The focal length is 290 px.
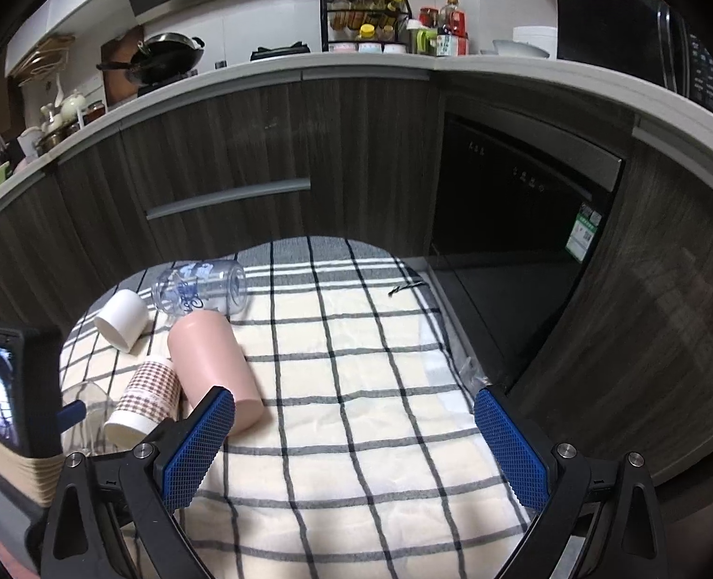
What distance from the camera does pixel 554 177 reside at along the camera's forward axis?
0.37 metres

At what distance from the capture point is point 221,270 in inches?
12.17

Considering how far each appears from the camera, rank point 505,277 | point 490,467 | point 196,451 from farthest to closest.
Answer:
point 505,277
point 490,467
point 196,451

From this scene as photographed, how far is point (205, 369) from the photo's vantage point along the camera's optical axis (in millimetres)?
218

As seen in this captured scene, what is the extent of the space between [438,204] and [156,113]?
0.95 meters

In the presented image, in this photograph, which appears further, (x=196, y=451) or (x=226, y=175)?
(x=226, y=175)

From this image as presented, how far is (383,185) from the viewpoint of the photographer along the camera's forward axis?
0.89m

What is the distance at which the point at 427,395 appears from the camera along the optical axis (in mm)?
261

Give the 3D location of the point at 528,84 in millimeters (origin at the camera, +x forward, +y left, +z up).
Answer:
(353, -307, 373)

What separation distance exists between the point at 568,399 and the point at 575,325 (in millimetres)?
135

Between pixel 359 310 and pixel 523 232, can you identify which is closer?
pixel 359 310

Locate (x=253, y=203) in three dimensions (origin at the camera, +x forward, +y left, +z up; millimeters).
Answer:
(862, 329, 279)

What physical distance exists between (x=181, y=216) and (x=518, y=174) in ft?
3.20

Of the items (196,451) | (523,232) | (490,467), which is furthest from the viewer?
(523,232)

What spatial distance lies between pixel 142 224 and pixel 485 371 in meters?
1.21

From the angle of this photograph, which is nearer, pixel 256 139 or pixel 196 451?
pixel 196 451

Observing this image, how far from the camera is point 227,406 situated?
98 millimetres

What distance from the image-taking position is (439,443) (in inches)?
8.79

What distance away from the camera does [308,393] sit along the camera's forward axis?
268 millimetres

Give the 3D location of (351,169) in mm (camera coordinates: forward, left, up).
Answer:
(844, 16, 372)

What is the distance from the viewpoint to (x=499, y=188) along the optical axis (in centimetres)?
54.9

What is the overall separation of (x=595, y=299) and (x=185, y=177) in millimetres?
1060

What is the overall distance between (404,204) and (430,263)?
24.8cm
